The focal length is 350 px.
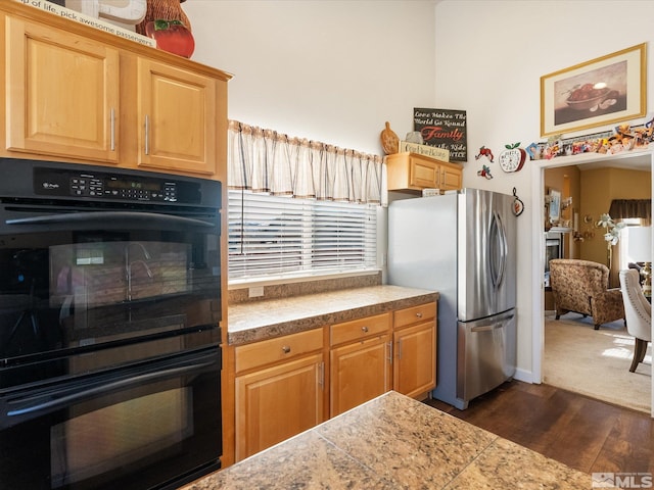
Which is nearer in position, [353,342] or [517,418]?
[353,342]

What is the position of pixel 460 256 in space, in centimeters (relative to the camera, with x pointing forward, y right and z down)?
(284, 109, 10)

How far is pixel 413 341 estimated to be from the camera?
2.74 m

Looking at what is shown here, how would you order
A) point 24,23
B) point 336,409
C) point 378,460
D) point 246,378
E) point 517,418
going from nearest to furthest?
point 378,460
point 24,23
point 246,378
point 336,409
point 517,418

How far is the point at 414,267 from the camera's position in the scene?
126 inches

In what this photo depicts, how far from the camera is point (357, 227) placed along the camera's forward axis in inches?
130

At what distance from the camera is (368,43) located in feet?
10.9

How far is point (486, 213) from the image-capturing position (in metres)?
2.96

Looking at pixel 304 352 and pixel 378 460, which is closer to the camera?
pixel 378 460

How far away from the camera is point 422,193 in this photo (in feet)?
11.2

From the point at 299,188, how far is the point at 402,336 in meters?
1.38

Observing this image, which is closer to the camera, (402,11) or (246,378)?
(246,378)

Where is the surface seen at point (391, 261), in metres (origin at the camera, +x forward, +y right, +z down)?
(3.41, 0.64, 0.17)

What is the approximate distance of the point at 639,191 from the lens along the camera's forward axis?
24.9 feet

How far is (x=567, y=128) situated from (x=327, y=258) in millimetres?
2479

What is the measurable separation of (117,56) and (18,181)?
24.9 inches

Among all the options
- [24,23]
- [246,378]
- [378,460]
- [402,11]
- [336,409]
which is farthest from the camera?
[402,11]

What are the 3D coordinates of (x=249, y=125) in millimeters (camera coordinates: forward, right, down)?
(2459, -546, -849)

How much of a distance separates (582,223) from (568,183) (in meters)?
1.06

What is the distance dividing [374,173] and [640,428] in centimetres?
284

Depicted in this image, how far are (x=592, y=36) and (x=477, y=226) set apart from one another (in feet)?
6.49

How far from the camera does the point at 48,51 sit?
1.28 metres

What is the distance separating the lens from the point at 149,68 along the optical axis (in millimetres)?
1521
